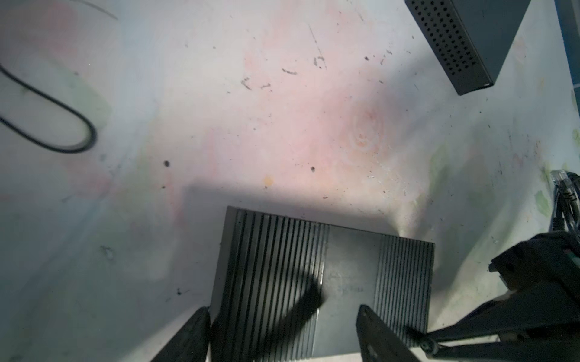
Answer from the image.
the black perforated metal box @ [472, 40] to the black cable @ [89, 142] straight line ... 27.3 centimetres
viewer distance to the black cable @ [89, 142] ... 9.2 centimetres
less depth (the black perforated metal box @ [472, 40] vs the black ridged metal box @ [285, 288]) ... The black ridged metal box
